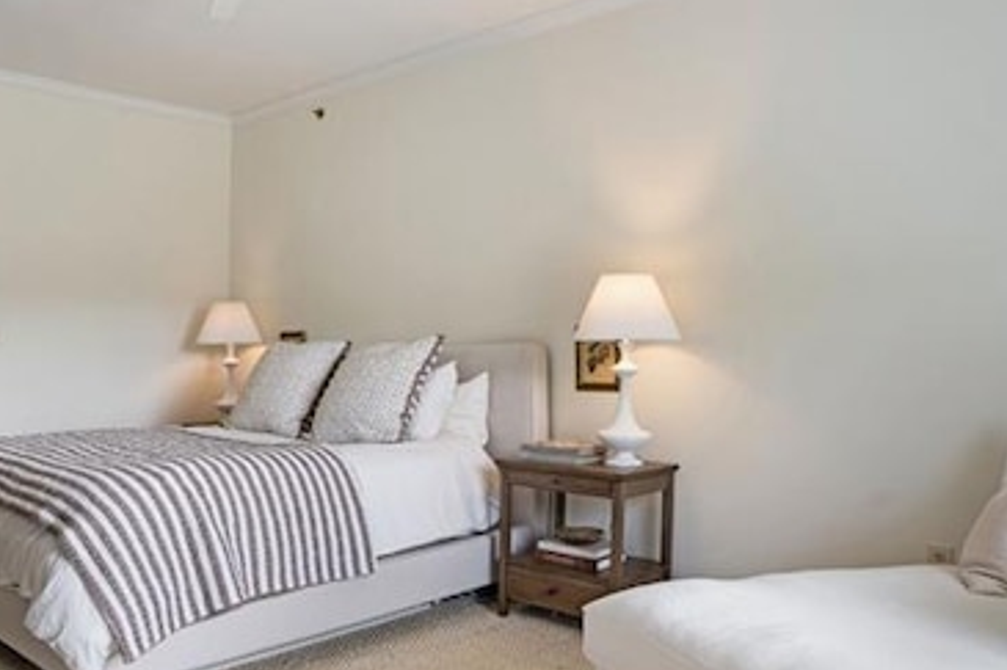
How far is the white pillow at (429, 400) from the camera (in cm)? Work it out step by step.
Opposite edges: (449, 361), (418, 441)
Actual span ≈ 36.4 cm
Span in the image = √((449 - 418)² + (441 - 361)²) = 86 px
Focal length ≈ 890 px
Distance from the camera = focal length · actual span / span in the image = 890 · 36.4 / 86 = 376.7 cm
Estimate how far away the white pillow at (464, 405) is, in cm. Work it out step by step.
Opposite edges: (486, 371), (467, 444)
Actual span ≈ 32.7 cm
Span in the image = √((486 - 467)² + (444 - 371)²) = 75 px
Distance from the camera = focal length · actual span / span in the image = 890 · 32.7 / 75 = 388.0 cm
